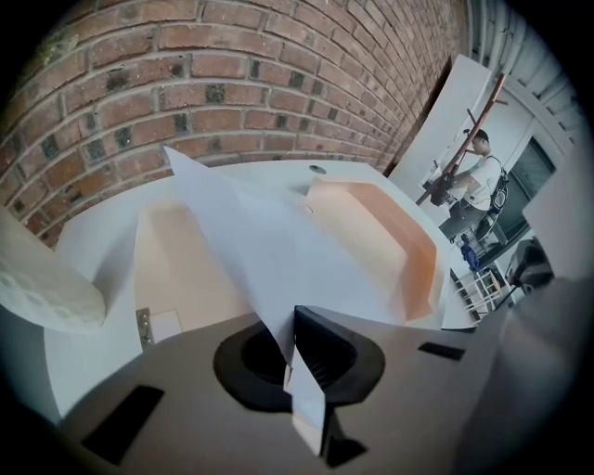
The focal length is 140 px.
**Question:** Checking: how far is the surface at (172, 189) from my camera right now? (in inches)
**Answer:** Looking through the camera, the surface at (172, 189) is about 8.8 inches away.

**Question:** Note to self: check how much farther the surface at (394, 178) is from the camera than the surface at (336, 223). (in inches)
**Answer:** In this image, the surface at (394, 178) is behind the surface at (336, 223) by roughly 28.3 inches.

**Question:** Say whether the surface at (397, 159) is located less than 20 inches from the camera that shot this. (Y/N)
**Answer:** N.

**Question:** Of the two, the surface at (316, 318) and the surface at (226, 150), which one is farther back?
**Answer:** Comparing the surface at (316, 318) with the surface at (226, 150), the object at greater depth is the surface at (226, 150).

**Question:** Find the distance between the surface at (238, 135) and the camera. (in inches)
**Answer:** The surface at (238, 135) lies at roughly 11.3 inches from the camera.

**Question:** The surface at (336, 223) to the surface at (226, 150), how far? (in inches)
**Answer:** The surface at (336, 223) and the surface at (226, 150) sit about 12.5 inches from each other.

